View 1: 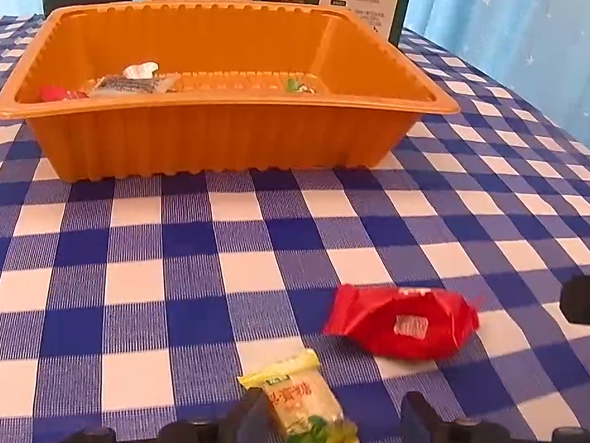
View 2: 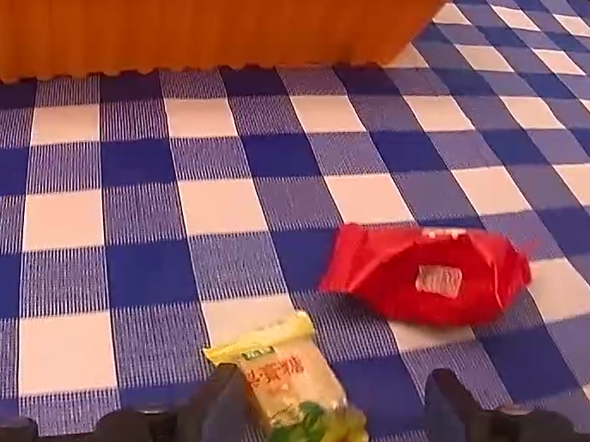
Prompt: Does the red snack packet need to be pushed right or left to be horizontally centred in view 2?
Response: left

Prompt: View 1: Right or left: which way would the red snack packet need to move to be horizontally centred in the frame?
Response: left

